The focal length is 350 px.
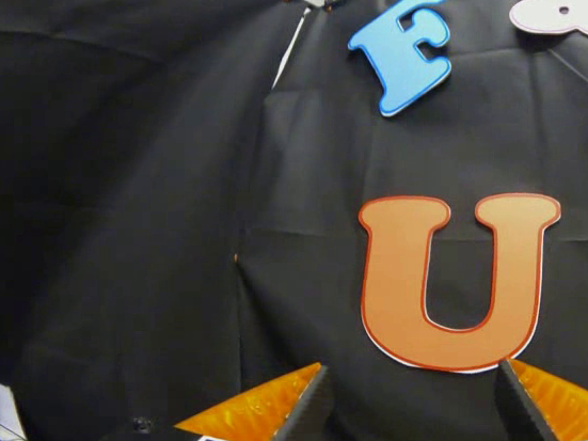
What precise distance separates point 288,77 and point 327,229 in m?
0.45

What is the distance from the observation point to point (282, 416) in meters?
0.10

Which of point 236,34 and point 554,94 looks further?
point 236,34

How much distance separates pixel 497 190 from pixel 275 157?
43.4 centimetres

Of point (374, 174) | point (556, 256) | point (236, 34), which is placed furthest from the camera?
point (236, 34)

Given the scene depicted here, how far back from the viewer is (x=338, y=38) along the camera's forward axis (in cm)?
69.3

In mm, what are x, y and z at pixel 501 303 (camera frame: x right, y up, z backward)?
(248, -121, -348)

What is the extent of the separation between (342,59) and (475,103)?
0.35 metres

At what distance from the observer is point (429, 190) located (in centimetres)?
46.2

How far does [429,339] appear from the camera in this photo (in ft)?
1.30

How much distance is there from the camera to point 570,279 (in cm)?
29.6

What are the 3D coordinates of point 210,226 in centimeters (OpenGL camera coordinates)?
(-16.8, -1.4, -66.1)

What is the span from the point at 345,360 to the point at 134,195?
1.637 ft

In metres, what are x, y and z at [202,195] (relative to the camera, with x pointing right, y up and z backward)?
(-0.188, 0.053, -0.663)

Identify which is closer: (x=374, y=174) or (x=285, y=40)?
(x=374, y=174)

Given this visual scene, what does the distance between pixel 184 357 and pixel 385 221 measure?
481 millimetres

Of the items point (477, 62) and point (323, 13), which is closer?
point (477, 62)

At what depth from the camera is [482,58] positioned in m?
0.43

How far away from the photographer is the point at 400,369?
0.41 metres

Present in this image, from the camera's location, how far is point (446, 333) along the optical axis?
0.38m

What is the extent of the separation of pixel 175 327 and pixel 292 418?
573 millimetres

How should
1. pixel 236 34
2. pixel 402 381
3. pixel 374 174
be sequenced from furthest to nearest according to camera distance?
pixel 236 34 > pixel 374 174 > pixel 402 381

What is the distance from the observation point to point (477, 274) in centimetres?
38.0
